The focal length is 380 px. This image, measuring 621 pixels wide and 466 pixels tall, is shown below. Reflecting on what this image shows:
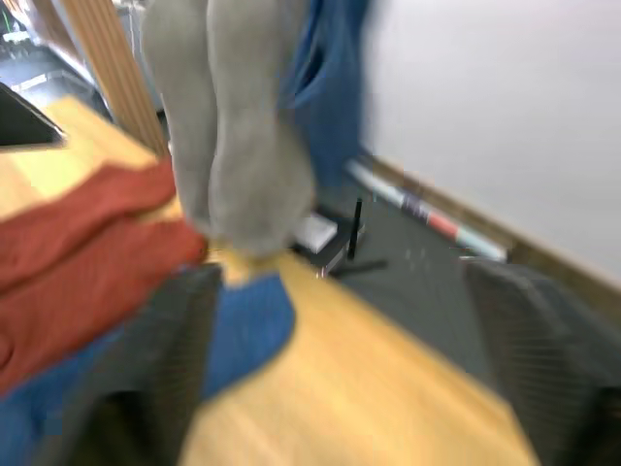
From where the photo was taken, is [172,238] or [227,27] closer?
[227,27]

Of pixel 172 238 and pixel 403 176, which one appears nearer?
pixel 172 238

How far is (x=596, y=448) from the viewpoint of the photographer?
0.200ft

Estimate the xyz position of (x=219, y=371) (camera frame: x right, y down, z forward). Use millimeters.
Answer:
(-53, 82, 221)

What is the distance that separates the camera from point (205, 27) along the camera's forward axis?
0.202 m

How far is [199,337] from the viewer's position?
83 mm

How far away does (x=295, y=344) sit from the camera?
233 millimetres

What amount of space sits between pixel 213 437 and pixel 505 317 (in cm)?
17.5

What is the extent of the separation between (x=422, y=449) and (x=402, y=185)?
3.455 feet

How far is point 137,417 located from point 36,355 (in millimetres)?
227

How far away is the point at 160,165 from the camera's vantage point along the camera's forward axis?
0.354m

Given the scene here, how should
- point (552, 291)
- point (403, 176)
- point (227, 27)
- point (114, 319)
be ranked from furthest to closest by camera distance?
point (403, 176) > point (114, 319) > point (227, 27) > point (552, 291)

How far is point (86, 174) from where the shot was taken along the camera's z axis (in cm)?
38.0

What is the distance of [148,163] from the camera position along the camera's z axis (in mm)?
359

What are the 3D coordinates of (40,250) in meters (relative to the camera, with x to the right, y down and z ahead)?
(-0.215, 0.015, 0.298)

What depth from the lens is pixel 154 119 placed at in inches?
19.16

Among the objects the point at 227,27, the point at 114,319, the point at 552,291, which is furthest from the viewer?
the point at 114,319

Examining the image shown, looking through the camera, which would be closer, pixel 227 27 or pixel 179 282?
pixel 179 282

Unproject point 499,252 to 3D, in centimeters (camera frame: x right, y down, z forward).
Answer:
(49.7, 5.6, 99.6)

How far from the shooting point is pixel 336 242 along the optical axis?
97.9 centimetres

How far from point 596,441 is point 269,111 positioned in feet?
0.675

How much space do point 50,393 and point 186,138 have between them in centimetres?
16.5

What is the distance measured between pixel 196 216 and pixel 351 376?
0.161 meters
